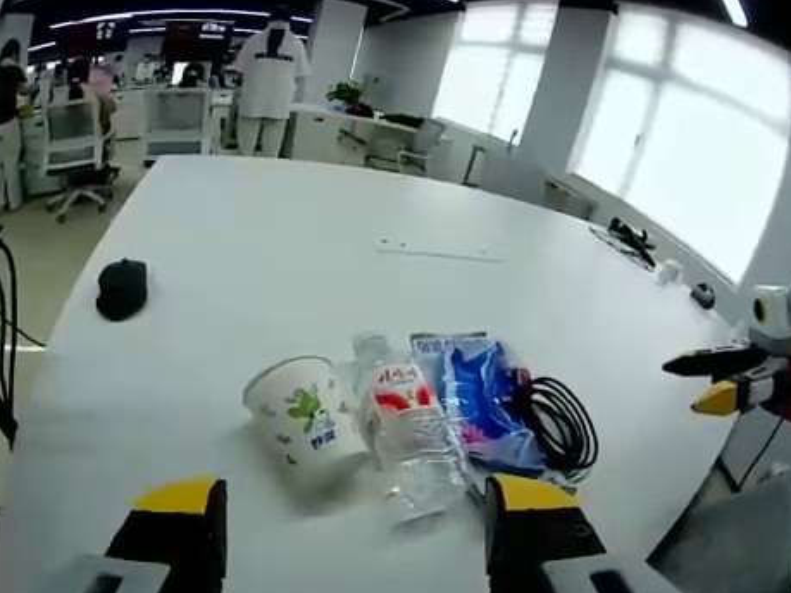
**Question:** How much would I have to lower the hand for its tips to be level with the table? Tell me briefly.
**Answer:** The tool tip's height over the table is 13.1 centimeters.

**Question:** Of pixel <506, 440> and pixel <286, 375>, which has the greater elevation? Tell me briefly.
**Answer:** Of pixel <506, 440> and pixel <286, 375>, pixel <286, 375> is higher.

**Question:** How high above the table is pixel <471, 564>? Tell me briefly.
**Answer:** Measured up from the table, pixel <471, 564> is at 0.0 centimeters.

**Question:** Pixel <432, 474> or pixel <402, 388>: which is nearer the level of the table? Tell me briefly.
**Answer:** Of pixel <432, 474> and pixel <402, 388>, pixel <432, 474> is lower.

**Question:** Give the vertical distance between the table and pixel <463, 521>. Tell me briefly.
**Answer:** Pixel <463, 521> is 0.0 centimeters above the table.

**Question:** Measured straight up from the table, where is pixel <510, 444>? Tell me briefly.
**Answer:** Pixel <510, 444> is 3.7 centimeters above the table.

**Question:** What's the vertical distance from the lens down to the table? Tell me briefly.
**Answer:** The lens's height over the table is 24.4 centimeters.

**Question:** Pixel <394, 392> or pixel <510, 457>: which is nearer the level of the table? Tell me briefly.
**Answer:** The one that's lower is pixel <510, 457>.

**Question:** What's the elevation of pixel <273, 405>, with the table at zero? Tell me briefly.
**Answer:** Measured up from the table, pixel <273, 405> is at 5.1 centimeters.

